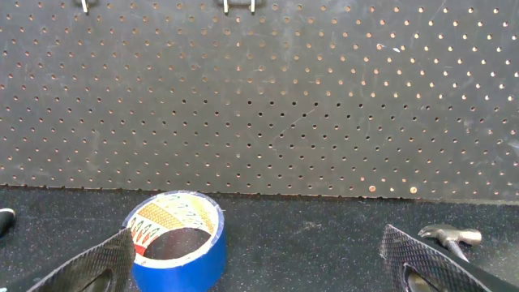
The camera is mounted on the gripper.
Suppose the robot wants the tape roll at (x=175, y=221) dead centre in its view. Should it rotate the camera left or right?
Left
Suppose the frame were flipped horizontally; would the hammer at (x=443, y=232) then be rightward of the tape roll at (x=175, y=221)?
No
